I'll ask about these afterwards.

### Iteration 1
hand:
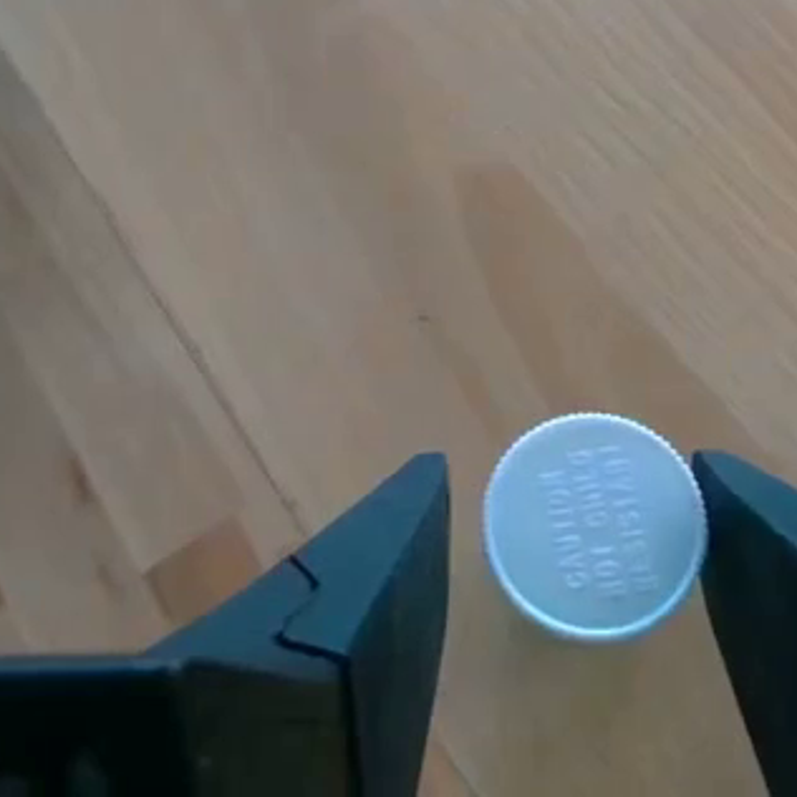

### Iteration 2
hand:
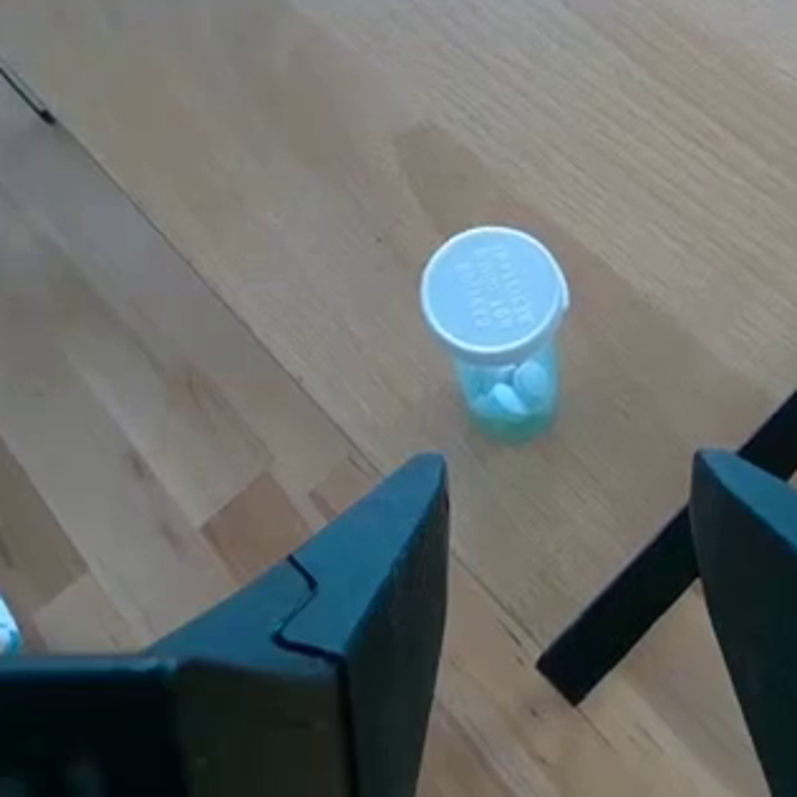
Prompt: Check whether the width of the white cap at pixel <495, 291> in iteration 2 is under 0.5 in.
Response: Nope

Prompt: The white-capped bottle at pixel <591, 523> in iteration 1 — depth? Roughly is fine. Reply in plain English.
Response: The scene depth at the white-capped bottle at pixel <591, 523> in iteration 1 is 4 in.

